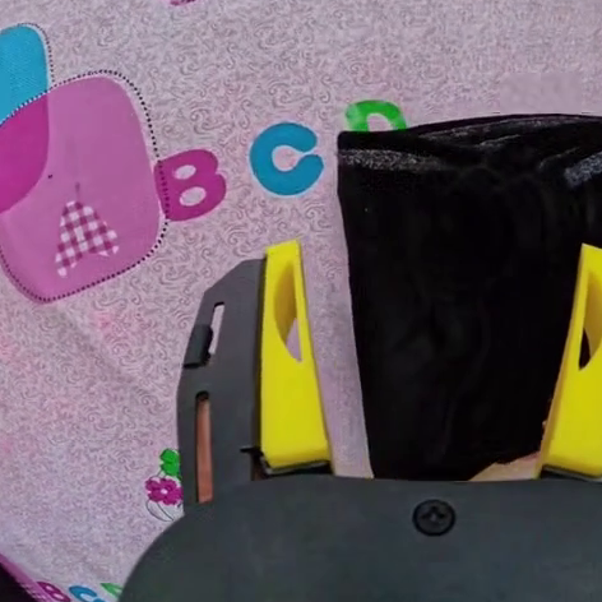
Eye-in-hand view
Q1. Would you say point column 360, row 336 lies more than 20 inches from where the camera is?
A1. No

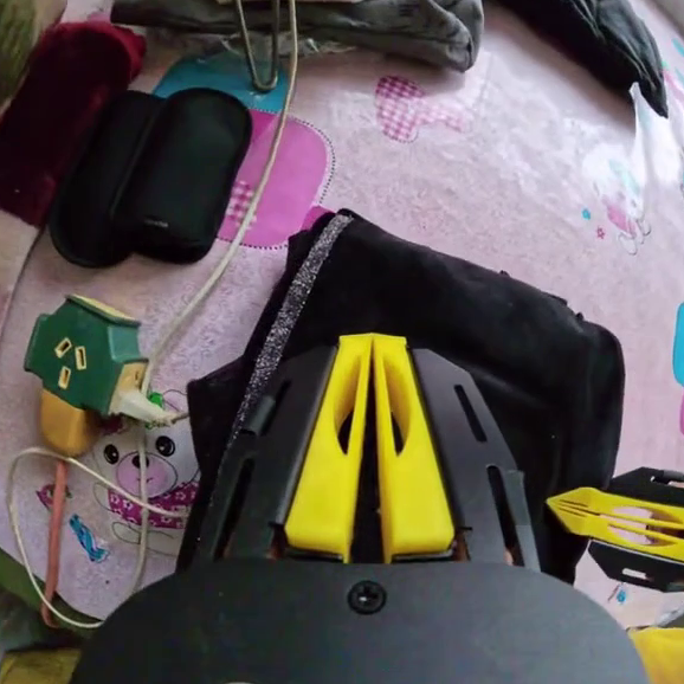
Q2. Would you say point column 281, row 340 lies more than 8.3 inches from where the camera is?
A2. No

